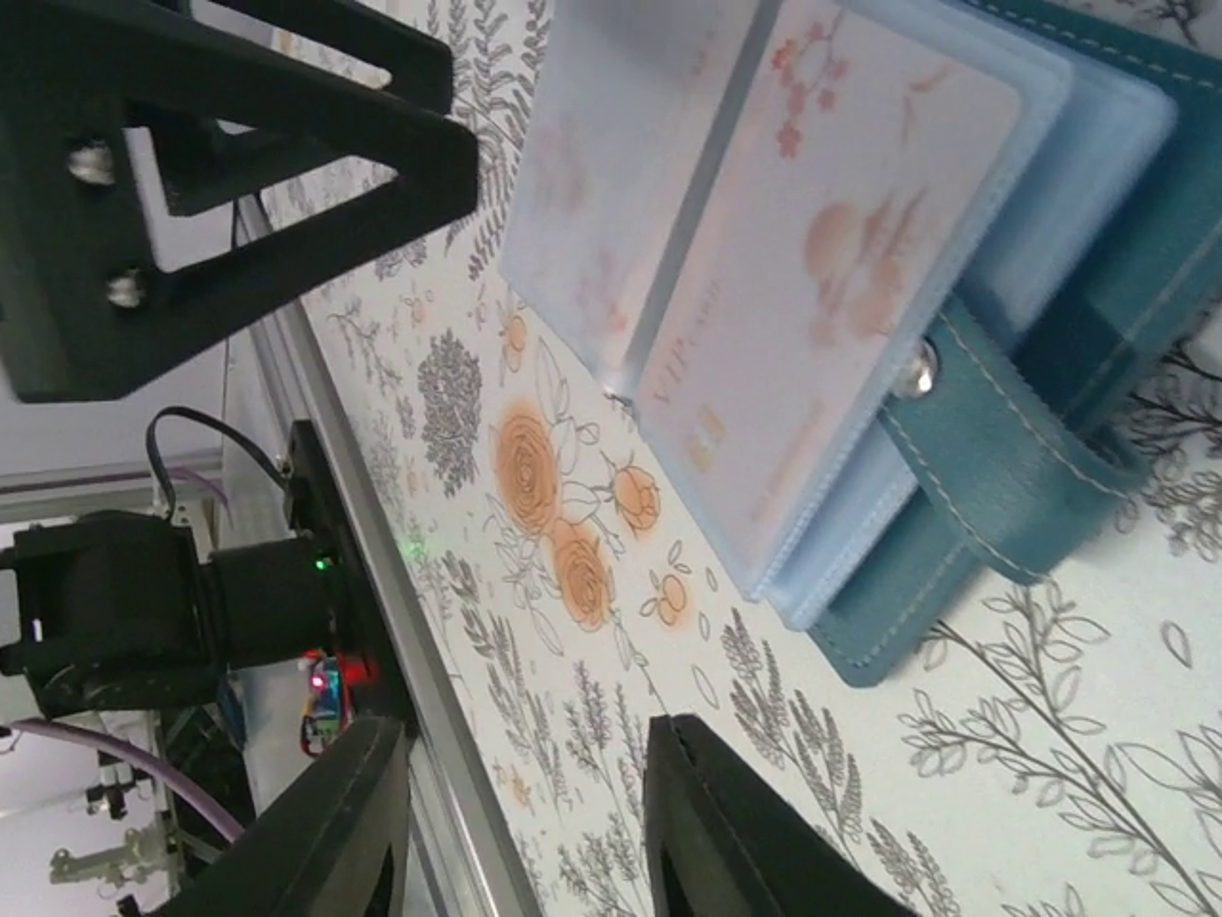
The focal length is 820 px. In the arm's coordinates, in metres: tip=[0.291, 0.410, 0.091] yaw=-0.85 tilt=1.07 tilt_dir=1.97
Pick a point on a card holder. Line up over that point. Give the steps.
Card holder: pixel (1020, 405)
Where the gripper would land: (967, 630)
Error right in the picture ~ 0.017 m
Error up in the picture ~ 0.039 m
Picture right, in the arm's axes = (cos(yaw), sin(yaw)) = (cos(-0.85), sin(-0.85)) = (0.660, -0.751)
Picture up, in the arm's axes = (-sin(yaw), cos(yaw)) = (0.751, 0.660)
Move = error right * picture right + error up * picture up = 0.017 * (0.660, -0.751) + 0.039 * (0.751, 0.660) = (0.041, 0.013) m
Target = tip + move = (0.291, 0.410) + (0.041, 0.013) = (0.332, 0.423) m
Distance to move = sqrt(0.041**2 + 0.013**2) = 0.043 m
Lined up already (within 0.02 m)? 0.043 >= 0.02, so no
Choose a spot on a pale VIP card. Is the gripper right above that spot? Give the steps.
Pale VIP card: pixel (873, 128)
Where the gripper would land: (967, 630)
Error right in the picture ~ -0.008 m
Error up in the picture ~ 0.077 m
Picture right, in the arm's axes = (cos(yaw), sin(yaw)) = (cos(-0.85), sin(-0.85)) = (0.660, -0.751)
Picture up, in the arm's axes = (-sin(yaw), cos(yaw)) = (0.751, 0.660)
Move = error right * picture right + error up * picture up = -0.008 * (0.660, -0.751) + 0.077 * (0.751, 0.660) = (0.053, 0.057) m
Target = tip + move = (0.291, 0.410) + (0.053, 0.057) = (0.344, 0.467) m
Distance to move = sqrt(0.053**2 + 0.057**2) = 0.078 m
Lined up (within 0.02 m)? 0.078 >= 0.02, so no
